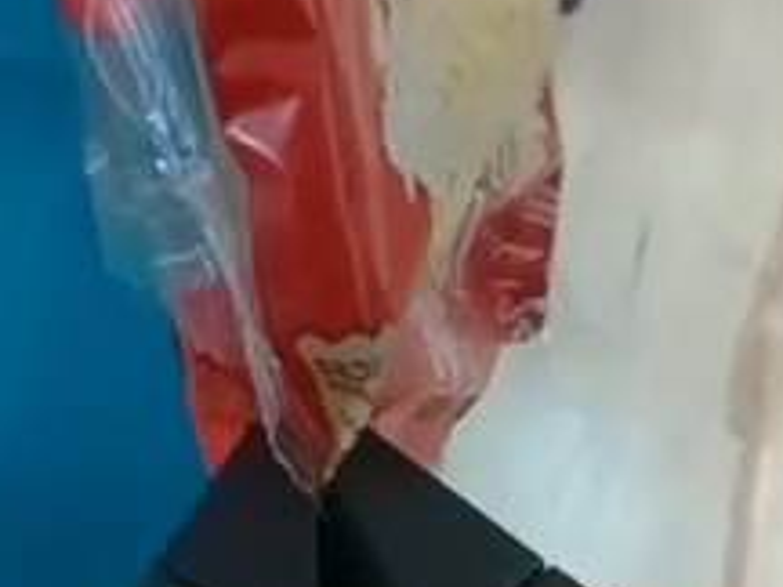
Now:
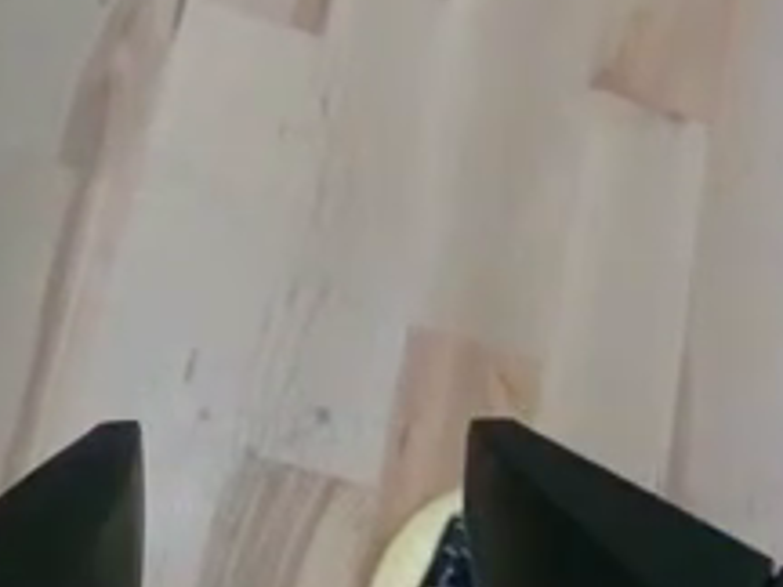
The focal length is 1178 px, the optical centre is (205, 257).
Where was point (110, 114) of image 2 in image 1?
[769, 379]
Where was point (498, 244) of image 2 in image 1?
out of view
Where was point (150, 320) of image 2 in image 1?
out of view
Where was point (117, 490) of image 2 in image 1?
on the gripper
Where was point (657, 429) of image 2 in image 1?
out of view
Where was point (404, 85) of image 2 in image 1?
out of view
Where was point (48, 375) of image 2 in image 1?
out of view
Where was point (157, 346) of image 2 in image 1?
out of view
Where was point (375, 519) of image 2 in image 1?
out of view
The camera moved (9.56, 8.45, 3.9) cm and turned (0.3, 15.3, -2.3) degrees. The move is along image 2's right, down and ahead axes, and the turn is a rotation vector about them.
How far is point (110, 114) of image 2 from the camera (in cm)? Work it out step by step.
Match in image 1: (769, 379)
Lens distortion: small
Corrected for the turn = (769, 379) rotated by (-0.3, -15.3, 2.3) degrees = (414, 390)
Parallax in x = 414 - 110 = 304 px
Pixels from centre = 414 - 205 = 209 px
Depth = (focal length × move right - pixels from centre × move ahead) / parallax = (1178 × 9.56 - 209 × 3.9) / 304 = (11261.68 - 815.1) / 304 = 10446.58 / 304 = 34.4 cm
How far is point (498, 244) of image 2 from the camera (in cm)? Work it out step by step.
Match in image 1: out of view, so can't triangulate
Estimated depth ≈ 35.4 cm
